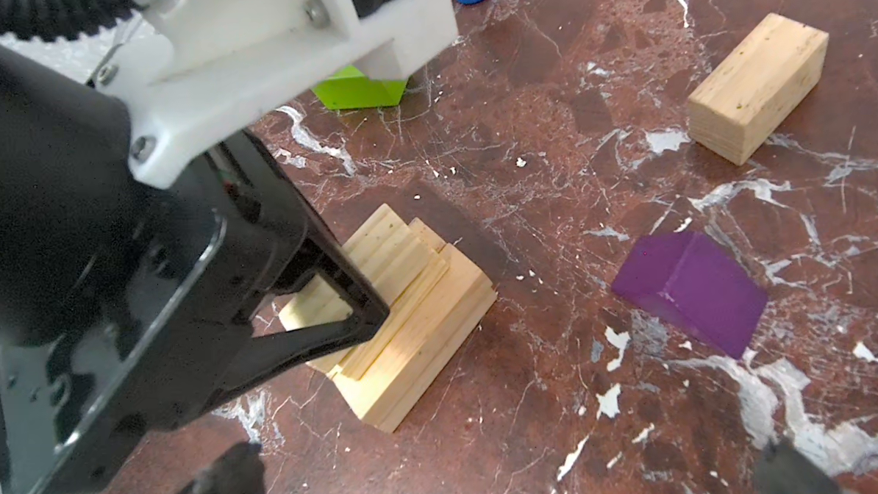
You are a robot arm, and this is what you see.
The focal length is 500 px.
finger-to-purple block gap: 4.8 in
